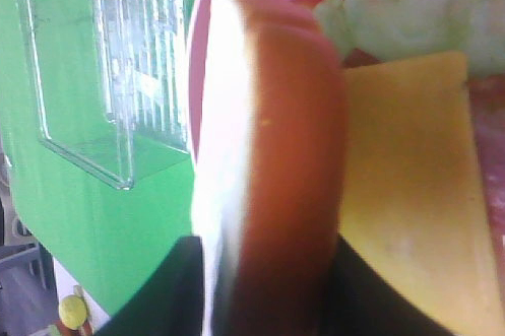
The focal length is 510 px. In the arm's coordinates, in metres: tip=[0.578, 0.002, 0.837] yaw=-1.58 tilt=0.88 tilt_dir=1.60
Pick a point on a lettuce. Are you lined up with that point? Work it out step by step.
Lettuce: at (462, 3)
Going straight down, the gripper lands at: (395, 191)
Gap right in the image ~ 0.004 m
Gap up in the image ~ 0.056 m
Image right, in the arm's axes = (cos(yaw), sin(yaw)) = (cos(-1.58), sin(-1.58)) = (-0.009, -1.000)
Image up, in the arm's axes = (-sin(yaw), cos(yaw)) = (1.000, -0.009)
Move = gap right * image right + gap up * image up = 0.004 * (-0.009, -1.000) + 0.056 * (1.000, -0.009) = (0.056, -0.005) m
Goal = tip + move = (0.578, 0.002) + (0.056, -0.005) = (0.634, -0.003) m
Length of the move = sqrt(0.056**2 + (-0.005)**2) = 0.056 m
Lined up (within 0.02 m)? 0.056 >= 0.02, so no
